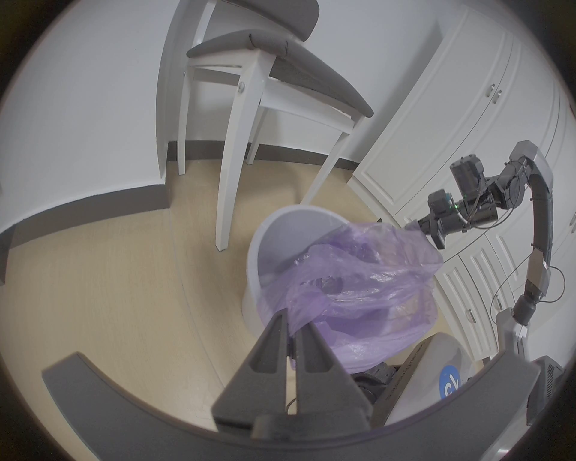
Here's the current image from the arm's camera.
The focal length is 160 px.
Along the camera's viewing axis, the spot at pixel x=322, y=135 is 34 inches out.
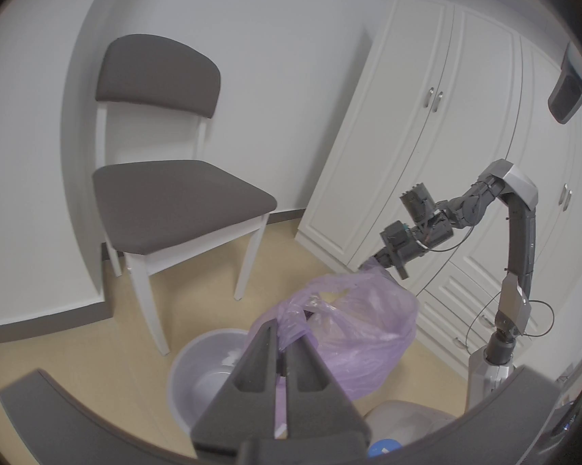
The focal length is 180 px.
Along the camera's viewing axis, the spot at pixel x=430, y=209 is 11 inches out.
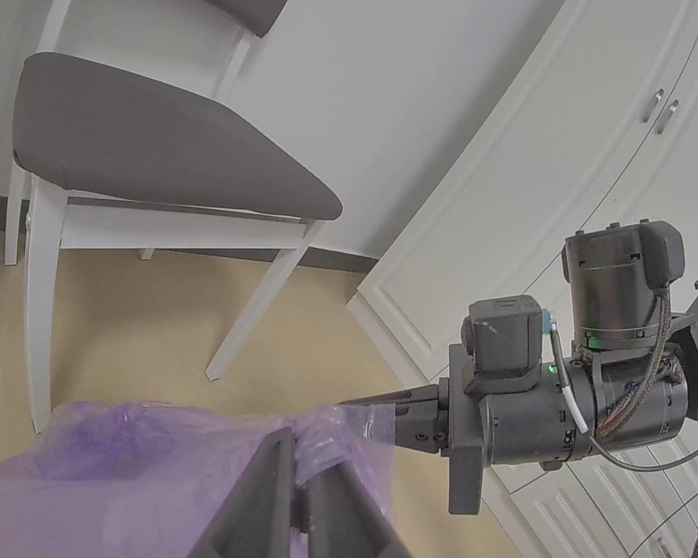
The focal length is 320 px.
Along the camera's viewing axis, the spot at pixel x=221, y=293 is 32 inches out.
